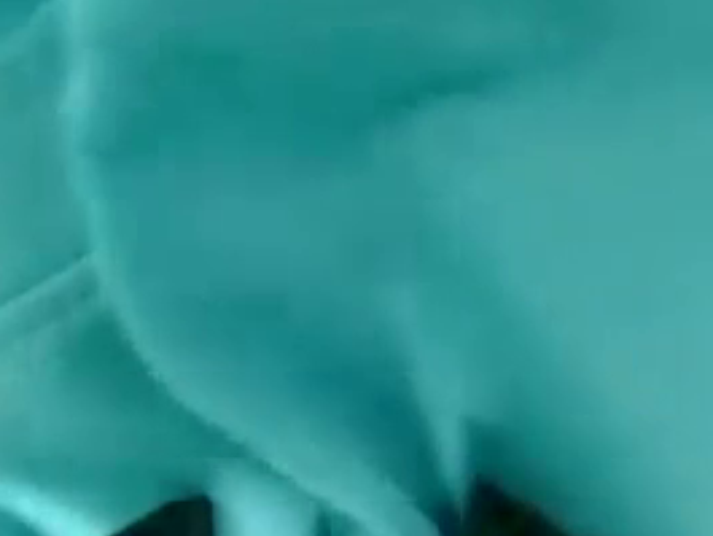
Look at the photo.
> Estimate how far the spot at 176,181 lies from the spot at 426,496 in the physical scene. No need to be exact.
Measured point to point, the spot at 426,496 and the spot at 176,181 are 40 millimetres apart.
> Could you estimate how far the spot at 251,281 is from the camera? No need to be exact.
The depth at the spot at 251,281 is 112 millimetres.
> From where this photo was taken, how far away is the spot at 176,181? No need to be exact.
The spot at 176,181 lies at roughly 108 millimetres from the camera.
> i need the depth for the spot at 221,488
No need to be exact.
From the look of it, the spot at 221,488 is 119 millimetres from the camera.
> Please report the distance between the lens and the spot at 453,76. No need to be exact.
The photo places the spot at 453,76 at a depth of 108 millimetres.
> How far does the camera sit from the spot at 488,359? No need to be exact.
From the look of it, the spot at 488,359 is 117 millimetres from the camera.
